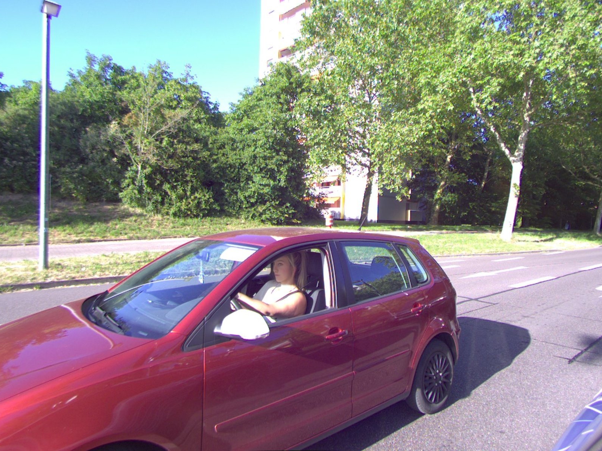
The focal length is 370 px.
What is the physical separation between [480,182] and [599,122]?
25044 millimetres

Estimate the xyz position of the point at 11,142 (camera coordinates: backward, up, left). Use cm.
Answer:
(-1816, 393, 1424)

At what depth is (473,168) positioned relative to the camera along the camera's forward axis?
1587 inches

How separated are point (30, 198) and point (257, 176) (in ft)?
36.9

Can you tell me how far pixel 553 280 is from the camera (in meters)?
10.1

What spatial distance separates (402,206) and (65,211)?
131ft

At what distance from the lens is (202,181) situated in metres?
21.9

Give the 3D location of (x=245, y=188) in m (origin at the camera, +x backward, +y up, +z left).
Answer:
(-21.86, 2.10, 3.24)

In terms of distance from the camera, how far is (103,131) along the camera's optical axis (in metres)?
20.3

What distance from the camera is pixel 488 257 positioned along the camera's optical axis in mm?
15913

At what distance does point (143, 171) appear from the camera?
1928cm

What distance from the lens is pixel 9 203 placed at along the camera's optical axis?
16.6m

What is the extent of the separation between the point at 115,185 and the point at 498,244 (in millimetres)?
20277

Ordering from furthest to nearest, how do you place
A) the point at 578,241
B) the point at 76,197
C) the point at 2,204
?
the point at 578,241 > the point at 76,197 > the point at 2,204

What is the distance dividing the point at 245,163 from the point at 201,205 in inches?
155

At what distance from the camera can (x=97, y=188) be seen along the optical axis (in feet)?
62.2

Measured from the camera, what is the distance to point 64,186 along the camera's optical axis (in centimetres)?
1798

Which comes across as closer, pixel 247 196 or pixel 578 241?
pixel 247 196

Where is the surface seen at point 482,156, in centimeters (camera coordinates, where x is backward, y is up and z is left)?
(-4000, 708, -1937)

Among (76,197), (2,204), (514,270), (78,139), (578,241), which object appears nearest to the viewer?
(514,270)

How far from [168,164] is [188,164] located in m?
1.08

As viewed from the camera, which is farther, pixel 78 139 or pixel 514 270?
pixel 78 139

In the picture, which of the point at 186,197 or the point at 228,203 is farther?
the point at 228,203
